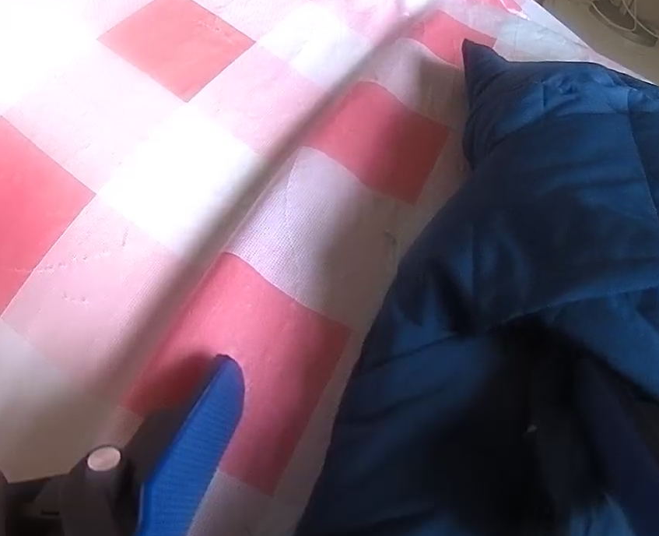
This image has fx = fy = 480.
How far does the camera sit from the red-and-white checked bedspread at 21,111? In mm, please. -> 152 mm
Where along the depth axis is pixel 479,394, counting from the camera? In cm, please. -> 10.9 cm
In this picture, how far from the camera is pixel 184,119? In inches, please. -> 7.1 in
